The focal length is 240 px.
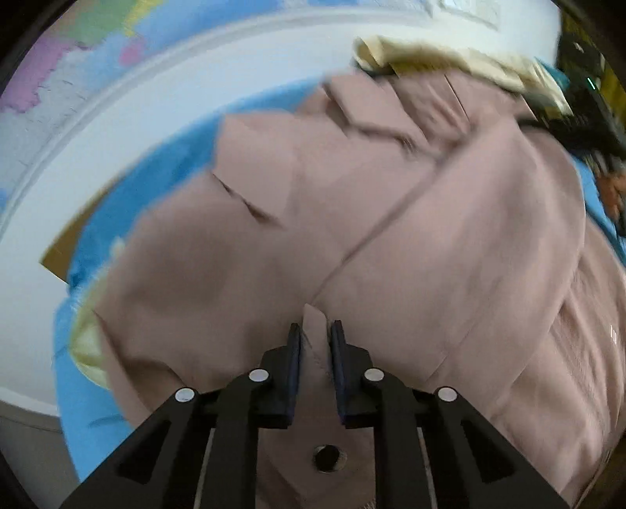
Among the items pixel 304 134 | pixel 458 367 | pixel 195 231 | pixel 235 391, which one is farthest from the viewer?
pixel 304 134

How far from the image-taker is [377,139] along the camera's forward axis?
0.21 m

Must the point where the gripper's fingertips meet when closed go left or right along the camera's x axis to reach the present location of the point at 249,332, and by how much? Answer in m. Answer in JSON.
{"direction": "left", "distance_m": 0.034}

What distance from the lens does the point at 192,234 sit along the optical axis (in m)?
0.14

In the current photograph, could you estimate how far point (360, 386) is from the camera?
2.99 inches

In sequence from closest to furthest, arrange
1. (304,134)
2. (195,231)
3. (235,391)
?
(235,391)
(195,231)
(304,134)

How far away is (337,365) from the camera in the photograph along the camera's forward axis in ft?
0.29

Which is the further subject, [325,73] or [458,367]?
[325,73]

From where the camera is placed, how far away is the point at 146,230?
0.442 ft

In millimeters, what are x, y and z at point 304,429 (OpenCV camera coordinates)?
(-4, 76, 97)

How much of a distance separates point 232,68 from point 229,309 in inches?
10.14

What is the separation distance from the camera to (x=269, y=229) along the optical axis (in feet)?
0.49

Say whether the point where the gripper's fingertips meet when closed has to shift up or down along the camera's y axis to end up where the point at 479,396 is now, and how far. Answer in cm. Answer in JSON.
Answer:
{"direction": "down", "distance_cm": 3.5}

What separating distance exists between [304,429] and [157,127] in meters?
0.31

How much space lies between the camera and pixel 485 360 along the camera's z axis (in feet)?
0.34

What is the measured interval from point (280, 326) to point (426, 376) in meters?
0.08

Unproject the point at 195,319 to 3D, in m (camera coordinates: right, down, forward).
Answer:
(-0.067, 0.028, 0.123)

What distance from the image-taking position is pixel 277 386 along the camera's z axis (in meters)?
0.08

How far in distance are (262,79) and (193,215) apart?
8.10 inches

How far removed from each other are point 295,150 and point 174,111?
0.537 feet

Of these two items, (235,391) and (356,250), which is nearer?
(235,391)

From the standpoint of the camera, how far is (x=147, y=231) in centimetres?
13.4

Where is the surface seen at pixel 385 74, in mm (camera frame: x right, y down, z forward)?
(96, -260, 234)

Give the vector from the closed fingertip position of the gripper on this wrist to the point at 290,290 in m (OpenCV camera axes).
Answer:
(-0.013, -0.023, 0.003)

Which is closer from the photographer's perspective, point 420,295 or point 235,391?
point 235,391

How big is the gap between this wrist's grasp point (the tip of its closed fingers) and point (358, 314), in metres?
0.03

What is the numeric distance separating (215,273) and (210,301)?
0.02 m
